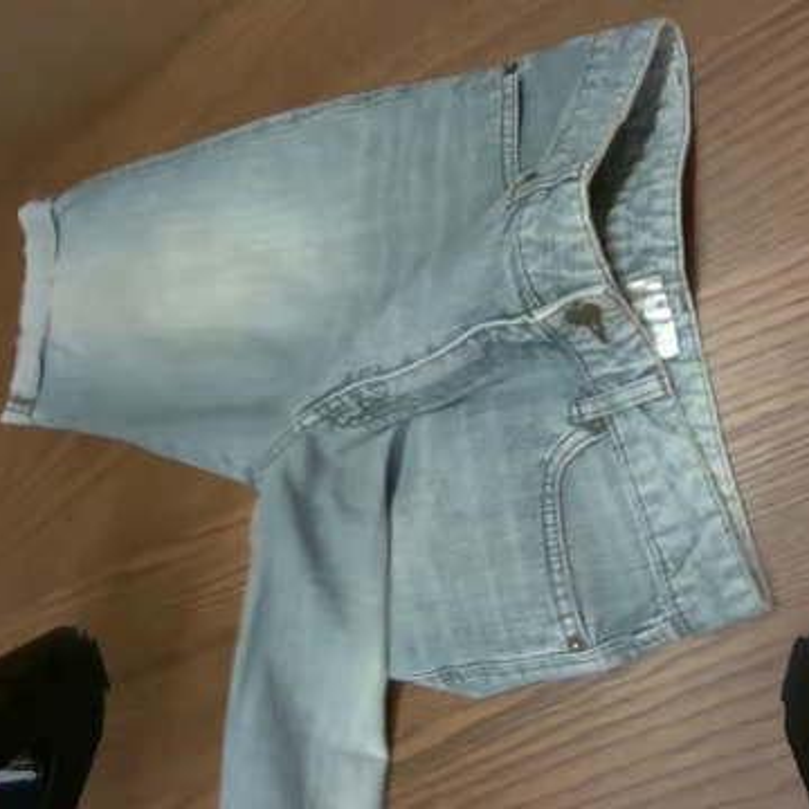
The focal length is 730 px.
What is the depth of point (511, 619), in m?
0.39
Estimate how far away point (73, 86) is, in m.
0.58
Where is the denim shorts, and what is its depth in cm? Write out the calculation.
Position in the image: (362, 311)
Edges: (312, 106), (461, 692)
Size in the image = √((461 − 312)² + (692 − 106)²) = 605 px
Physical size ≈ 39.5 cm
Depth = focal length × physical size ÷ size in the image = 730 × 39.5 ÷ 605 = 47.7 cm
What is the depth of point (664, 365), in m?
0.38
